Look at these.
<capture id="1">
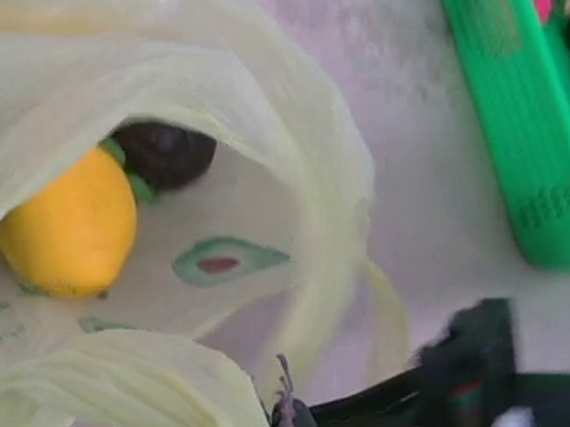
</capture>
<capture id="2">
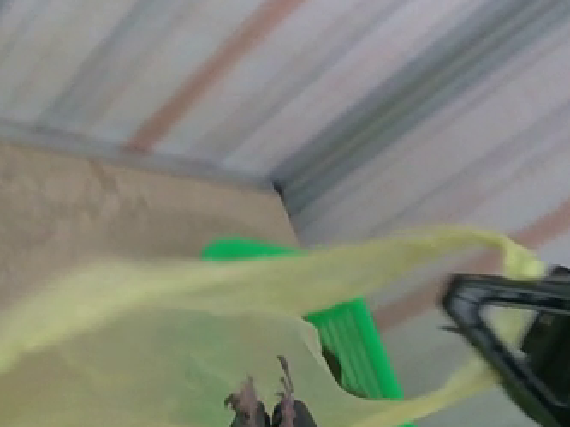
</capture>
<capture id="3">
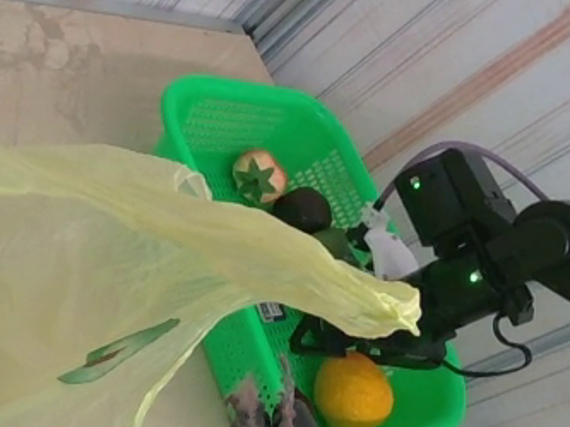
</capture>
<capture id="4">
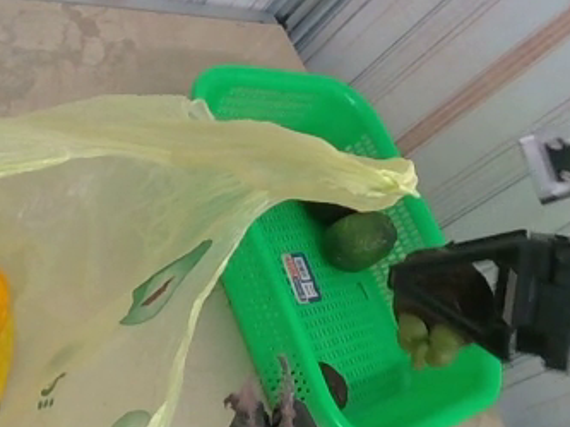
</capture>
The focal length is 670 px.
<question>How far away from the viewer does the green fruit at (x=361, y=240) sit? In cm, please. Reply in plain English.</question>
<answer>The depth of the green fruit at (x=361, y=240) is 69.0 cm.</answer>
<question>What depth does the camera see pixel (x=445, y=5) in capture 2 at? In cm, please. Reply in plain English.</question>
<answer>The image puts pixel (x=445, y=5) in capture 2 at a depth of 82.8 cm.</answer>
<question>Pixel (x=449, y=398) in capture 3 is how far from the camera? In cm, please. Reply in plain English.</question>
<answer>Pixel (x=449, y=398) in capture 3 sits 64.3 cm from the camera.</answer>
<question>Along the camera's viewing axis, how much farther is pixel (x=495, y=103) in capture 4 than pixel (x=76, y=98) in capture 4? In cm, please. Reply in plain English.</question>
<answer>Along the viewing axis, pixel (x=495, y=103) in capture 4 lies beyond pixel (x=76, y=98) in capture 4 by 19.4 cm.</answer>
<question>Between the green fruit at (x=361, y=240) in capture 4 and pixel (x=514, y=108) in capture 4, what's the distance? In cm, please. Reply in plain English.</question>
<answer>The distance from the green fruit at (x=361, y=240) in capture 4 to pixel (x=514, y=108) in capture 4 is 26.8 cm.</answer>
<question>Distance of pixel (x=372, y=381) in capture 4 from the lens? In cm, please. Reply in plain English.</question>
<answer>The estimated depth of pixel (x=372, y=381) in capture 4 from the camera is 68.3 cm.</answer>
